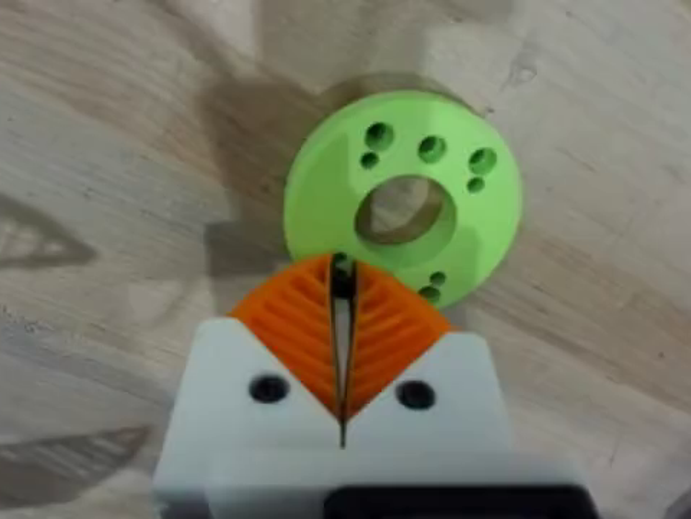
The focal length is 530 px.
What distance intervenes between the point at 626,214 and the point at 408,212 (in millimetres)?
100

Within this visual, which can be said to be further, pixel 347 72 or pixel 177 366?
pixel 177 366

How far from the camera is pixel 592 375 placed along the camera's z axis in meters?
0.28

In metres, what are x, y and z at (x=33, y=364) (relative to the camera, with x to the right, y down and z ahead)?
(-0.139, 0.047, 0.232)

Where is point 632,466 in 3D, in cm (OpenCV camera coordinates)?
(17.1, 12.3, 32.1)

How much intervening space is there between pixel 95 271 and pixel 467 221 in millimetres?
153

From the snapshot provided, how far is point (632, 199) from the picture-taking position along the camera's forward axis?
236mm

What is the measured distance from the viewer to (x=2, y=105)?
7.14 inches

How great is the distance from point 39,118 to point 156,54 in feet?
0.16

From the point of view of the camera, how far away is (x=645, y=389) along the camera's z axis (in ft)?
0.96

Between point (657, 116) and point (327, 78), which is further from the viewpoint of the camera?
point (657, 116)

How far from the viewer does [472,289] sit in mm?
226

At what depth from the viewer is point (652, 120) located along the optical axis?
219 mm

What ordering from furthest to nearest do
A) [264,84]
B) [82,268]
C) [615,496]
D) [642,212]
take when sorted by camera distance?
1. [615,496]
2. [642,212]
3. [82,268]
4. [264,84]

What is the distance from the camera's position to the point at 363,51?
190 millimetres

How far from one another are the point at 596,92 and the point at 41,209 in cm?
22.3

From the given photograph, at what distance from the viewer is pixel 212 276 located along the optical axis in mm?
224

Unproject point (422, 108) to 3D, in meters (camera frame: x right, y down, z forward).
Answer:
(0.027, -0.053, 0.186)

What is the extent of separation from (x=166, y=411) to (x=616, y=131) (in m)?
0.24

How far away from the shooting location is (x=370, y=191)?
8.54 inches

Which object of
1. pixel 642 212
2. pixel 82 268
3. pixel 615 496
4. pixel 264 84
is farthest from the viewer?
pixel 615 496

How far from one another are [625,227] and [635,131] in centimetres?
4.4

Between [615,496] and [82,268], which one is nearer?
[82,268]
